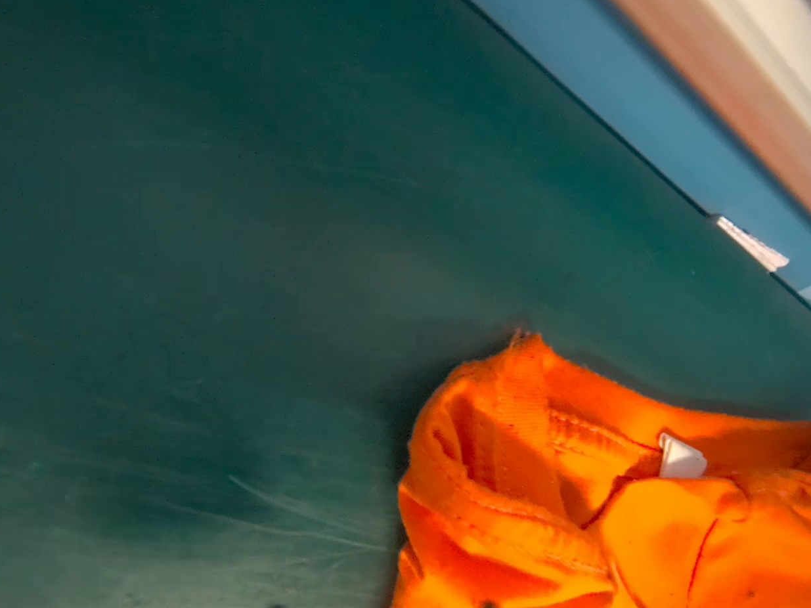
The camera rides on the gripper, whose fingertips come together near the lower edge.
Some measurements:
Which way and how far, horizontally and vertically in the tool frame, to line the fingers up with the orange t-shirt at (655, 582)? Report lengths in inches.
4.1 inches to the right, then 2.7 inches down
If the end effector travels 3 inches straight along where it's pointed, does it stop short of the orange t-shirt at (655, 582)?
nope
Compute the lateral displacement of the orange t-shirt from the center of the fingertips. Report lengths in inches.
4.1 inches to the right
